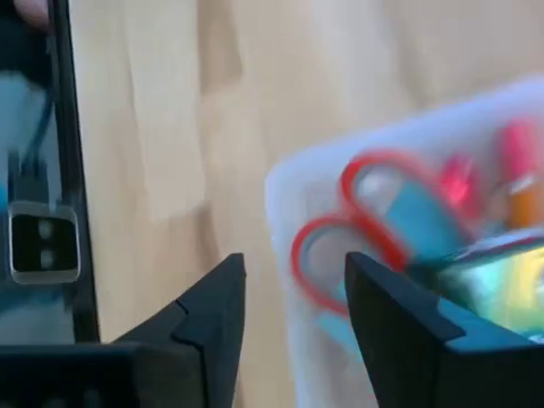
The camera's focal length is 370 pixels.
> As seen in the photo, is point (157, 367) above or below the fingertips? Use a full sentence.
Point (157, 367) appears below the fingertips in the photo.
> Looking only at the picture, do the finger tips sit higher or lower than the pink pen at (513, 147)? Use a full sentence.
The finger tips are lower in the picture.
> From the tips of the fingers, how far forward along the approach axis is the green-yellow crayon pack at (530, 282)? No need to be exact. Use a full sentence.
Depth-wise, along the approach, the green-yellow crayon pack at (530, 282) lies in front of the fingers by 1 in.
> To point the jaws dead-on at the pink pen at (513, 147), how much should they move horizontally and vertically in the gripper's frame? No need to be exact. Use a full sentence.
The alignment correction needed for the pink pen at (513, 147) in the gripper frame is 4 in to the right and 1 in up.
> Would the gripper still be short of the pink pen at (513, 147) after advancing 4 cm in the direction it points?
yes
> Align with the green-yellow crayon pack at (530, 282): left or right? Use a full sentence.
Relative to the gripper, the green-yellow crayon pack at (530, 282) is on the right.
